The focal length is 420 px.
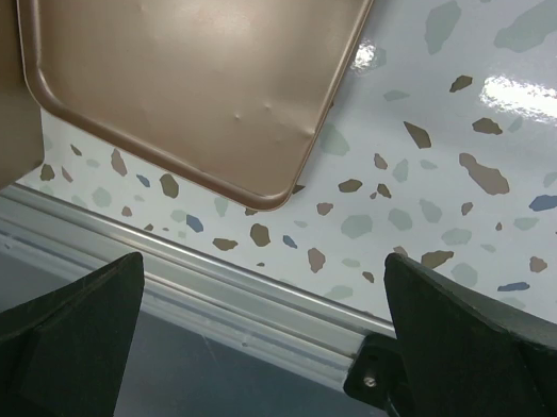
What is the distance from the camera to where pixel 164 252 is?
32.3 centimetres

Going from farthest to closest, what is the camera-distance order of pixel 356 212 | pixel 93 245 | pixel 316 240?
pixel 93 245, pixel 316 240, pixel 356 212

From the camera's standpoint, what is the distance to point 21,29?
0.24 metres

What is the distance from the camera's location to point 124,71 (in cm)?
24.8

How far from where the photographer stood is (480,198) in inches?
8.76

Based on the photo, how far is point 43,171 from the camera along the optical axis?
32.0 cm

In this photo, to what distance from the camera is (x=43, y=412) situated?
81 mm

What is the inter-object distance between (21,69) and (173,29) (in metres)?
0.11

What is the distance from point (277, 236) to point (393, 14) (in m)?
0.15

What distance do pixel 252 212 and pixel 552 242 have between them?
171 millimetres

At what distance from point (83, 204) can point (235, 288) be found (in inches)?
5.41

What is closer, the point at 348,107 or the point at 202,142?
the point at 348,107

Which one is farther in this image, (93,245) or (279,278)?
(93,245)

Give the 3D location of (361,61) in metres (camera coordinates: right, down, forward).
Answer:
(0.040, -0.071, 0.204)

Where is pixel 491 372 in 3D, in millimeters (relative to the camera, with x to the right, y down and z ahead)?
(41, 31, 80)

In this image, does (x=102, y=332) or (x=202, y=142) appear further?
(x=202, y=142)

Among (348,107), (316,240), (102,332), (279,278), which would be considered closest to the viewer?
(102,332)

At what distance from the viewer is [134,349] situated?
40.8 centimetres

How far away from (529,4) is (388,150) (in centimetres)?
8.6

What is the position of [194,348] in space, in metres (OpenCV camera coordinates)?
(-0.076, 0.126, 0.373)

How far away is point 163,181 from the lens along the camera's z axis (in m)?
0.29

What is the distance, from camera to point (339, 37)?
0.658ft
